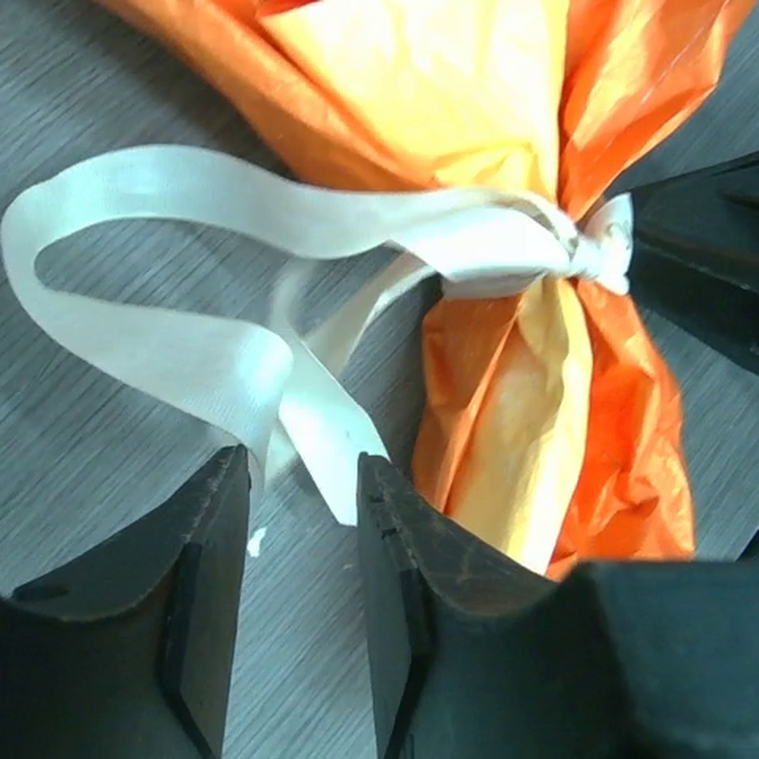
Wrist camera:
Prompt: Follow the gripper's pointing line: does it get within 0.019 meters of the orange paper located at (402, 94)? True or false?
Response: false

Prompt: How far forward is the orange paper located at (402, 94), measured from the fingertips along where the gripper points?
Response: around 0.090 meters

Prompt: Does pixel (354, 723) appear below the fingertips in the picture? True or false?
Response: true

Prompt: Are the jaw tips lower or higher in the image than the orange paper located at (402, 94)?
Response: lower

